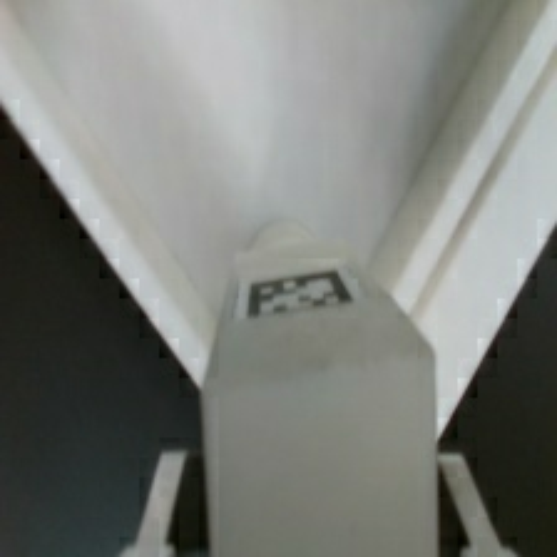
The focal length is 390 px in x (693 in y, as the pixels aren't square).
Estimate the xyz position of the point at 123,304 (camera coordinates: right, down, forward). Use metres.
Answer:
(-0.057, 0.006, 0.141)

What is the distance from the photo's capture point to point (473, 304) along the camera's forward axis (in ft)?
0.40

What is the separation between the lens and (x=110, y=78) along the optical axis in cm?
13.0

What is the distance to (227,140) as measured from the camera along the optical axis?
136 millimetres

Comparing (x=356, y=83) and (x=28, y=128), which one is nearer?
(x=28, y=128)

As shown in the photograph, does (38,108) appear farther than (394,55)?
No

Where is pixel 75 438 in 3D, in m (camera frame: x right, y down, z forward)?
(-0.075, 0.034, 0.144)

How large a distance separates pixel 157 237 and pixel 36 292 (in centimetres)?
4.4

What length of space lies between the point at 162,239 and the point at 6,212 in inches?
2.08

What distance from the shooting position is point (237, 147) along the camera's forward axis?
13.6 cm

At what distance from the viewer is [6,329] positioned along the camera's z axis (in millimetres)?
138

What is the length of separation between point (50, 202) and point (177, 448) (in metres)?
0.07

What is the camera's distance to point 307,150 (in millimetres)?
138

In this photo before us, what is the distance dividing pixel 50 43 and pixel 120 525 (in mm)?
99

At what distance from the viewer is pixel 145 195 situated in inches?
5.31

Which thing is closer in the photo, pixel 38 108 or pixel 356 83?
pixel 38 108

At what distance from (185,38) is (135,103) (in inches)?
0.81

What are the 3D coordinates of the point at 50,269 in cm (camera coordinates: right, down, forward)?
(-8.0, -0.1, 13.7)

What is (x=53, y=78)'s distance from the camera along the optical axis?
129 mm

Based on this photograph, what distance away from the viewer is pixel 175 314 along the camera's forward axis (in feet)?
0.37
